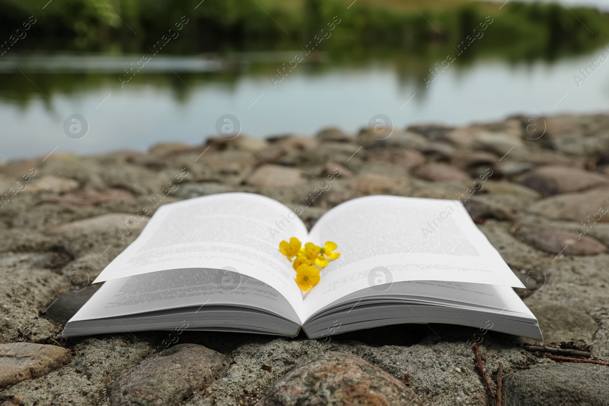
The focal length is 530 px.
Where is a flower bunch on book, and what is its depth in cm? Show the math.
Pixel: (308, 260)
Edge pixels: (279, 250), (326, 265)
Size in pixels = sqrt((326 - 279)**2 + (265 - 250)**2) = 49 px
Actual size ~ 2.9 cm
Depth = focal length * actual size / size in pixels = 530 * 2.9 / 49 = 31.4 cm
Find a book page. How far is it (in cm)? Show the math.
Pixel: (181, 295)
Edge pixels: (77, 311), (282, 295)
Size in pixels = sqrt((282 - 77)**2 + (311 - 295)**2) = 206 px
Actual size ~ 11.0 cm
Depth = focal length * actual size / size in pixels = 530 * 11.0 / 206 = 28.3 cm
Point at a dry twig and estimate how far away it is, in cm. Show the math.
Pixel: (557, 351)
Edge pixels: (522, 346), (589, 355)
Size in pixels = sqrt((589 - 522)**2 + (355 - 346)**2) = 68 px
Actual size ~ 3.5 cm
Depth = focal length * actual size / size in pixels = 530 * 3.5 / 68 = 27.3 cm
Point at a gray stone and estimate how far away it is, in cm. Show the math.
Pixel: (99, 224)
Edge pixels: (46, 230), (149, 218)
Size in pixels = sqrt((149 - 46)**2 + (230 - 218)**2) = 104 px
Actual size ~ 8.3 cm
Depth = focal length * actual size / size in pixels = 530 * 8.3 / 104 = 42.3 cm
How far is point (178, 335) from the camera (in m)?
0.285
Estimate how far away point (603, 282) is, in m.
0.341
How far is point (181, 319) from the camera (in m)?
0.276
